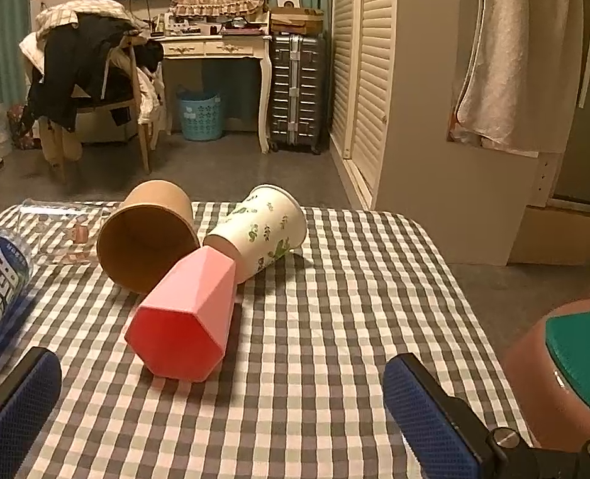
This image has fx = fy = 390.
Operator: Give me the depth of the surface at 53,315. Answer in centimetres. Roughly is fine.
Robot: 28
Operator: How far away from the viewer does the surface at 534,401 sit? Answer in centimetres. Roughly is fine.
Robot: 36
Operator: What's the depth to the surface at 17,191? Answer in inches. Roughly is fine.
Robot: 65
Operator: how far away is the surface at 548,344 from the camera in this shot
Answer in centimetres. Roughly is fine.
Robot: 37
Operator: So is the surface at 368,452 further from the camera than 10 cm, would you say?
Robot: yes
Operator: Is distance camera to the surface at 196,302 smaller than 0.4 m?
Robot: yes
